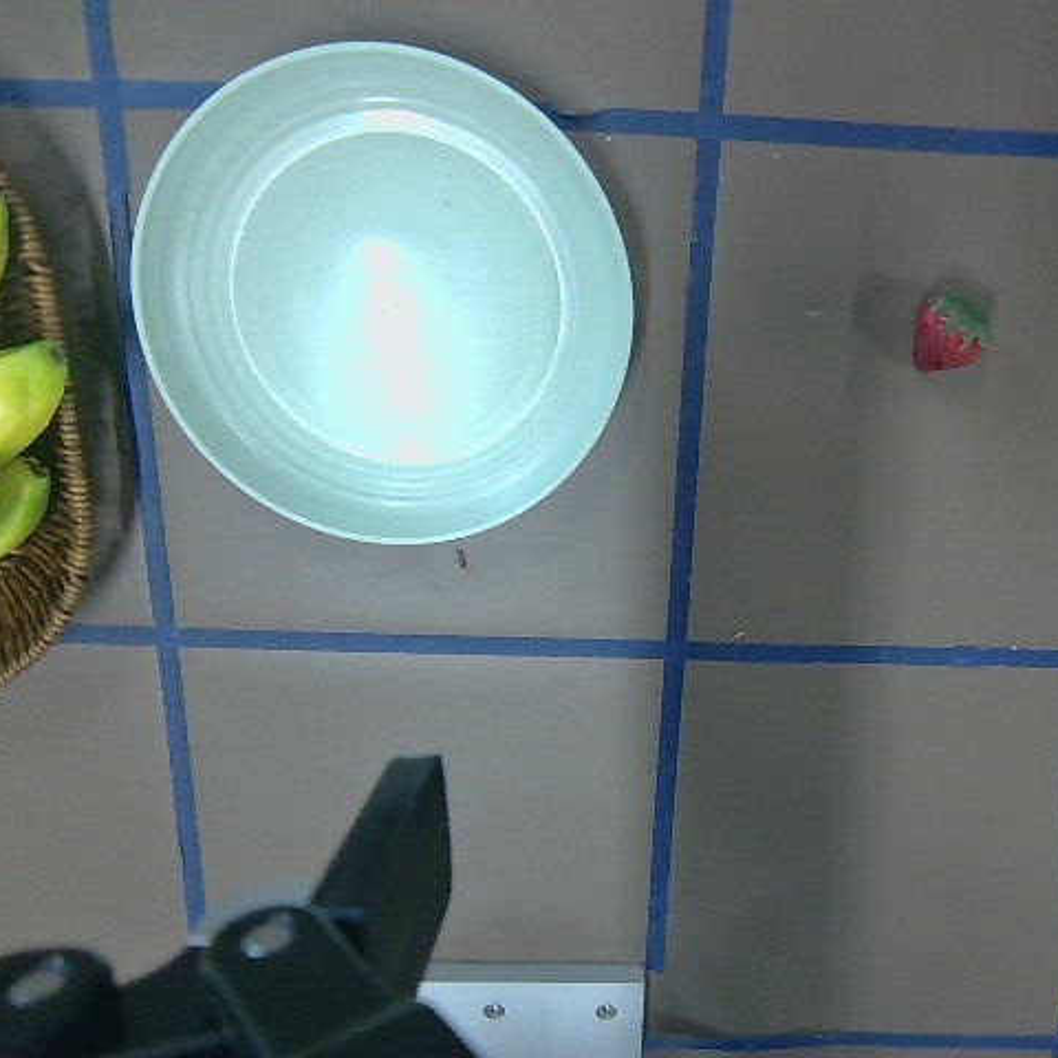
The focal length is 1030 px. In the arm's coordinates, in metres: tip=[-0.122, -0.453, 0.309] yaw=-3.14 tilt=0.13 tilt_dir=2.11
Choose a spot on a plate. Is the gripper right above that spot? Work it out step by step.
Plate: pixel (382, 265)
Where the gripper would land: (673, 393)
Offset right in the image ≈ -0.118 m
Offset up in the image ≈ 0.057 m
Image right, in the arm's axes = (cos(yaw), sin(yaw)) = (cos(-3.14), sin(-3.14)) = (-1.000, -0.002)
Image up, in the arm's axes = (-sin(yaw), cos(yaw)) = (0.002, -1.000)
Move = offset right · image right + offset up · image up = -0.118 · (-1.000, -0.002) + 0.057 · (0.002, -1.000) = (0.118, -0.057) m
New position = tip + move = (-0.122, -0.453) + (0.118, -0.057) = (-0.004, -0.510) m
Distance to move = √(0.118² + (-0.057)²) = 0.131 m
Lined up (within 0.02 m)? 0.131 ≥ 0.02, so no
